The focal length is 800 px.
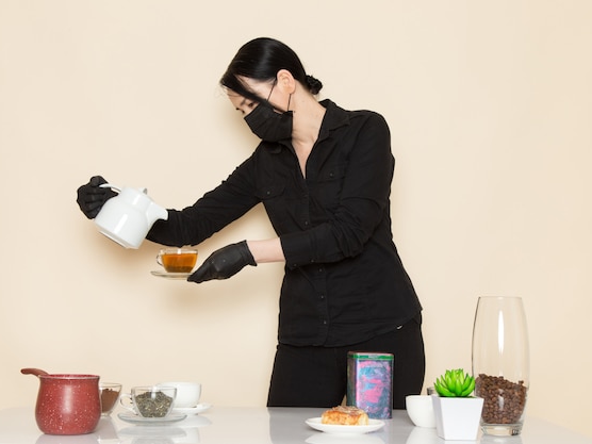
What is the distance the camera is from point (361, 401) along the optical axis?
5.52 feet

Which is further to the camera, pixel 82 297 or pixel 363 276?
pixel 82 297

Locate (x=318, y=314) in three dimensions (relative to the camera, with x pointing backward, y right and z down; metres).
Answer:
(-2.14, 0.06, 0.25)

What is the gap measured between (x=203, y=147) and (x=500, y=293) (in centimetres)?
106

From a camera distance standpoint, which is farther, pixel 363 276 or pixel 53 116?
pixel 53 116

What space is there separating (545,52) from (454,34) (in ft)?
1.00

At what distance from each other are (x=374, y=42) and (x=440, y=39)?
22cm

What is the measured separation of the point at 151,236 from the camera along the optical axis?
2334mm

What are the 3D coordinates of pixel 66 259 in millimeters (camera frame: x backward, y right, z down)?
(-2554, -733, 119)

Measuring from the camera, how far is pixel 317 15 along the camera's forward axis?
8.59 ft

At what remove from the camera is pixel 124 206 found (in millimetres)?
2140

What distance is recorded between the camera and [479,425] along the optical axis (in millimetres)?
1537

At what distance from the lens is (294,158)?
2.26 metres

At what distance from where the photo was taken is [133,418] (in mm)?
1579

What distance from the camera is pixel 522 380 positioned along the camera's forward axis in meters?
1.55

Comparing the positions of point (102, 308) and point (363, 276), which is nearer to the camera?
point (363, 276)

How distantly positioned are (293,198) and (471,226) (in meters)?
0.67

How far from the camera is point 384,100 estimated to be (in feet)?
8.55

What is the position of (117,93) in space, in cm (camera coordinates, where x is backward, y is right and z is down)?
(-259, -58, -42)

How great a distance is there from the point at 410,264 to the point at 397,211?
18 cm

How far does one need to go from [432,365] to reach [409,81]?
919mm
